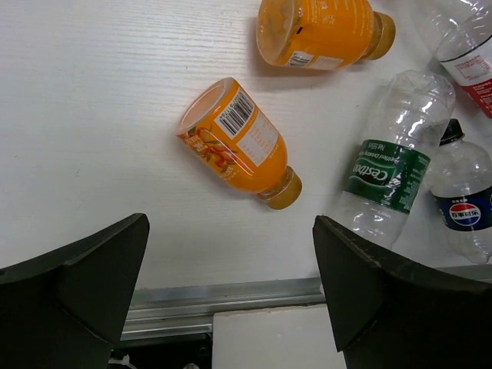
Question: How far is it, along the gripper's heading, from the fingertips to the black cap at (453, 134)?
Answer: The axial distance from the jaws to the black cap at (453, 134) is 15.2 cm.

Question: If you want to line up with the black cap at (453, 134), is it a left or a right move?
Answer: The side of the gripper that the black cap at (453, 134) is on is the right.

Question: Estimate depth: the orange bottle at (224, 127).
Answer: The depth at the orange bottle at (224, 127) is 21.1 cm.

